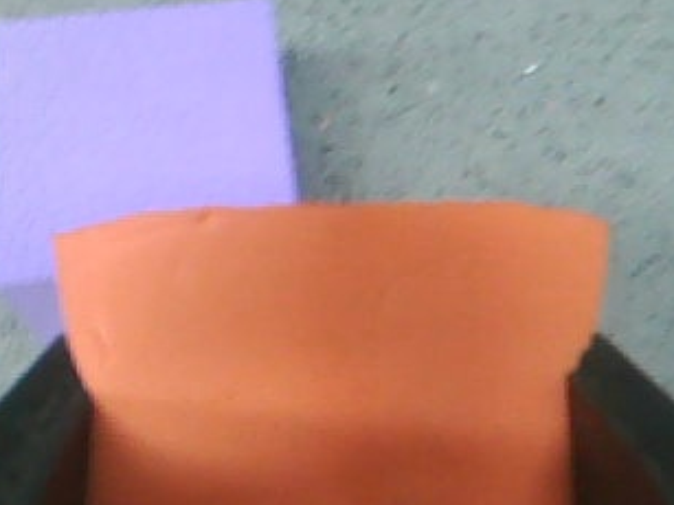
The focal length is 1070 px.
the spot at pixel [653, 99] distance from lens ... 11.3 in.
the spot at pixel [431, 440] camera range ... 4.1 in.
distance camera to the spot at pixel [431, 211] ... 4.2 in.
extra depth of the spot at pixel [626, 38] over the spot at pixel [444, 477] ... 7.4 in.
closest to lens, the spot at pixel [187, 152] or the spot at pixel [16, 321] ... The spot at pixel [187, 152].
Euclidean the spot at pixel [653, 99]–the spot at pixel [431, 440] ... 8.1 in.
